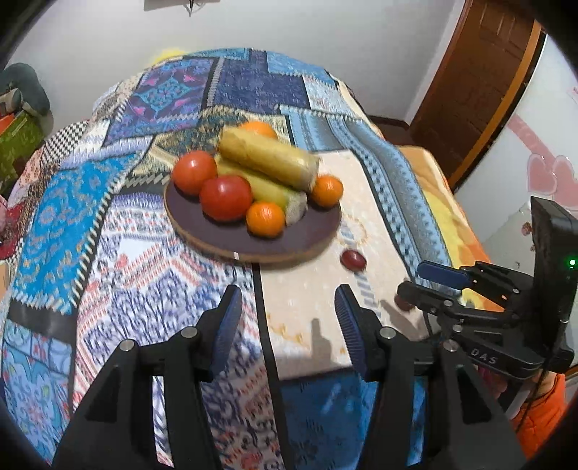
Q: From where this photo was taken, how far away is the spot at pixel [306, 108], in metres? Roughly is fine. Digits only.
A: 0.40
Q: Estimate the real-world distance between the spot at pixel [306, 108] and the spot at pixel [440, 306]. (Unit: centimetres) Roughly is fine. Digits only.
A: 42
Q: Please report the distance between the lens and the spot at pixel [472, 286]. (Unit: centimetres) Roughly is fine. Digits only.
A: 15
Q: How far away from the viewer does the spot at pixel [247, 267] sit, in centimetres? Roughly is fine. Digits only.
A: 19
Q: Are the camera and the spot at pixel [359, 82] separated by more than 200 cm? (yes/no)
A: no
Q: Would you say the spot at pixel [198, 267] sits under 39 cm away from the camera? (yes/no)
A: yes
